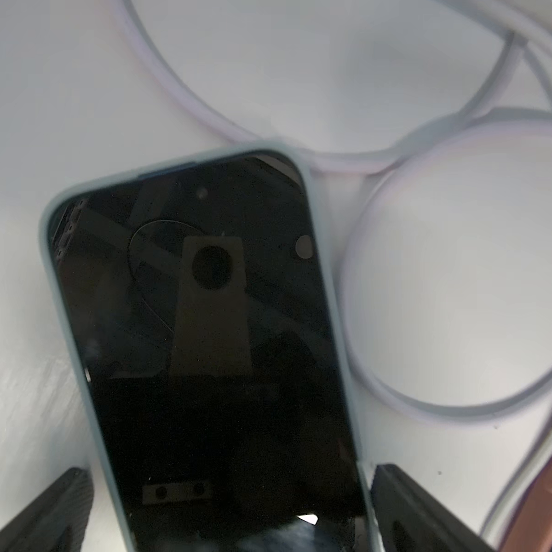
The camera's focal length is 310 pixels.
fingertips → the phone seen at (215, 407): 19 mm
